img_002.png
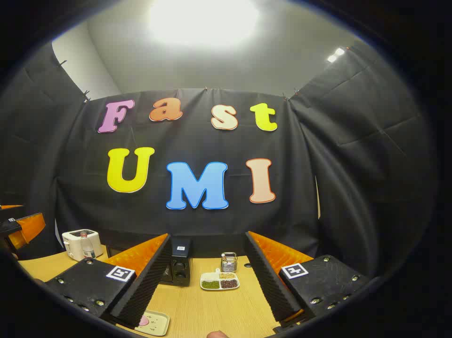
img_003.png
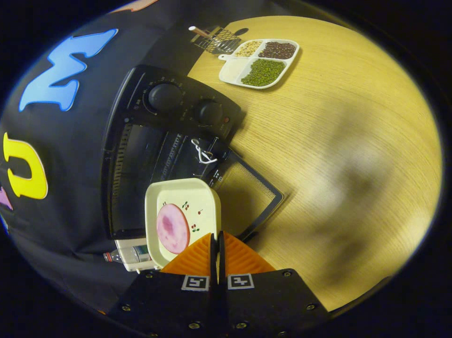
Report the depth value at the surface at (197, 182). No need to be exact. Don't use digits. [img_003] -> Sixteen centimetres
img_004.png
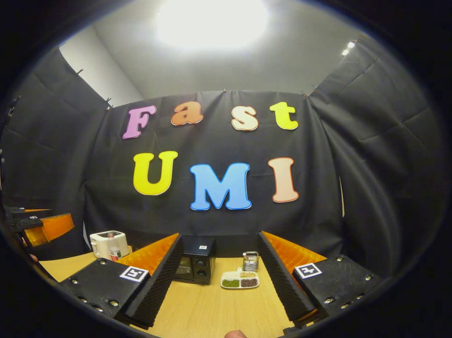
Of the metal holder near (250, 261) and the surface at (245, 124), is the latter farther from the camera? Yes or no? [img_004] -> Yes
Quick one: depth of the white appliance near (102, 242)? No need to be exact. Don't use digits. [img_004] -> Forty-four centimetres
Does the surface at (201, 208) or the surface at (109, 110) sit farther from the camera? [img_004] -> The surface at (109, 110)
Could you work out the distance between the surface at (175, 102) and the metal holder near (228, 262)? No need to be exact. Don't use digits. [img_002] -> One hundred thirteen centimetres
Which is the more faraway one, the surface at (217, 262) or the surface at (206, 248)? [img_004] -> The surface at (217, 262)
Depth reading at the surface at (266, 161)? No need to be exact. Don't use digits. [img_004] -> Eighty-six centimetres
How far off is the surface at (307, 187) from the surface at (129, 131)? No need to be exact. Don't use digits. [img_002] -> One hundred twenty-four centimetres
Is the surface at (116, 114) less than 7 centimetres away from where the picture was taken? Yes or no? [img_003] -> No
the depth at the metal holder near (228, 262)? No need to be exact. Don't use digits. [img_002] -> Fifty-six centimetres
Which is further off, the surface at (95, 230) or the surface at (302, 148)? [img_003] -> The surface at (95, 230)
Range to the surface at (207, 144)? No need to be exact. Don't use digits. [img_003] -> Twenty-two centimetres
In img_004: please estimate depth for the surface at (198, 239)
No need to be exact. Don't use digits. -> Sixty-two centimetres
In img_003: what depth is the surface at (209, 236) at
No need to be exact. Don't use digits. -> Thirteen centimetres
